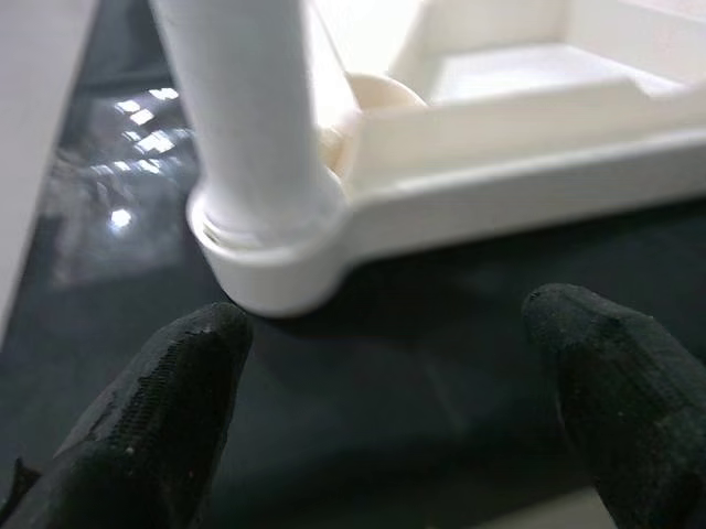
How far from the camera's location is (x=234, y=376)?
3.47 inches

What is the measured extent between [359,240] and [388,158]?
0.150 ft

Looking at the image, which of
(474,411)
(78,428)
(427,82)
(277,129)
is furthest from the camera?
(427,82)

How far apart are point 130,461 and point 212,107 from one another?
9.7 centimetres

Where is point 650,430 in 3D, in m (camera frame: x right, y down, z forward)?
(0.041, 0.023, 0.063)

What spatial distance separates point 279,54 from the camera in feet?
0.37

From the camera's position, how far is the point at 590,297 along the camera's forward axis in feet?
0.29

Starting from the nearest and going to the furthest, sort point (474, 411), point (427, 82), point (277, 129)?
1. point (277, 129)
2. point (474, 411)
3. point (427, 82)

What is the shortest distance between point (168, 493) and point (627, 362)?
0.07 metres

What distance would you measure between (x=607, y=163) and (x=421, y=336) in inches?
4.13

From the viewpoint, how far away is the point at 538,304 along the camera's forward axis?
3.80 inches

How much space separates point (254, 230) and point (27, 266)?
136mm

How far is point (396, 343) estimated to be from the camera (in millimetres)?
189

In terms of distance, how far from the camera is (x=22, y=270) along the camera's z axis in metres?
0.21

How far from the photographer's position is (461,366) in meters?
0.18

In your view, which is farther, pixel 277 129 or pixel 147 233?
pixel 147 233

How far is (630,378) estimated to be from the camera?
2.66 inches

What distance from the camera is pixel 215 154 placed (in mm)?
140

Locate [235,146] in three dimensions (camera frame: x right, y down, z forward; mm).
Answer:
(-36, -35, 134)

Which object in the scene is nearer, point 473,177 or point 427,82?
point 473,177

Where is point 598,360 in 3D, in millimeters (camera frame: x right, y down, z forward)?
(40, 16, 74)

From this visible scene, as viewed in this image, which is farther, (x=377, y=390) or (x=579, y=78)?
(x=579, y=78)

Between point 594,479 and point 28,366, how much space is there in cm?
20.6
